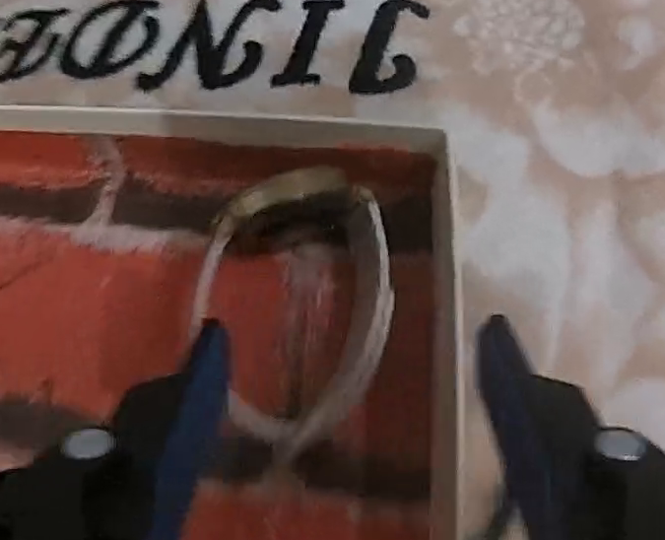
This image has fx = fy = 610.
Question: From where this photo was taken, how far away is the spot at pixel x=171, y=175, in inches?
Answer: 8.2

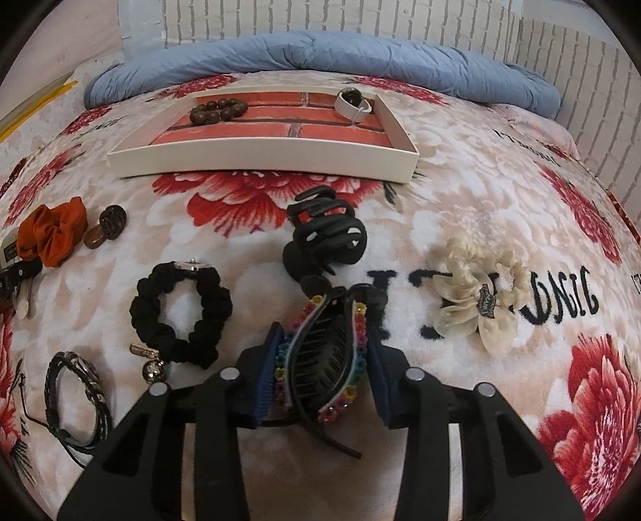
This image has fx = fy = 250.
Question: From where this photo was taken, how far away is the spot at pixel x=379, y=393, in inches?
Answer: 2.9

